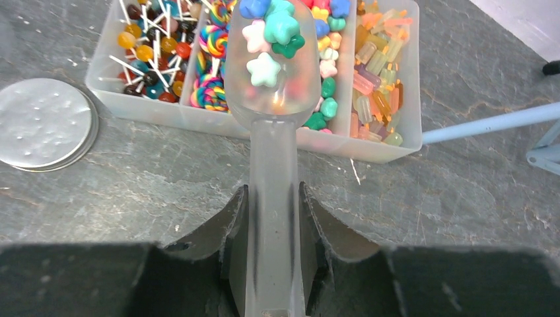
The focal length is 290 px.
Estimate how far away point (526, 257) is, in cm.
3.4
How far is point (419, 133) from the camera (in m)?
0.266
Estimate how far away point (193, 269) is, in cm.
4.4
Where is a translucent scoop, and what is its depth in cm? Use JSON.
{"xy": [273, 110], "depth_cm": 14.4}
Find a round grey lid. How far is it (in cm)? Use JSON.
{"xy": [47, 111], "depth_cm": 24.7}
